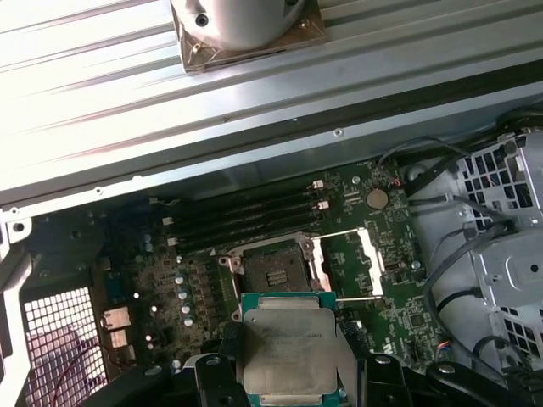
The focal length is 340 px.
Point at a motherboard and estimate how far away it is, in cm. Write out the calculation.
Position in the image: (331, 229)
Opposite edges: (128, 310), (421, 261)
Apparent size = √((421 − 128)² + (310 − 261)²) = 297 px
True size ≈ 28.3 cm
Depth = focal length × true size ÷ apparent size = 340 × 28.3 ÷ 297 = 32.4 cm
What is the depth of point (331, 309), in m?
0.16
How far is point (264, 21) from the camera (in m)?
0.33
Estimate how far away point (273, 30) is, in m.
0.35
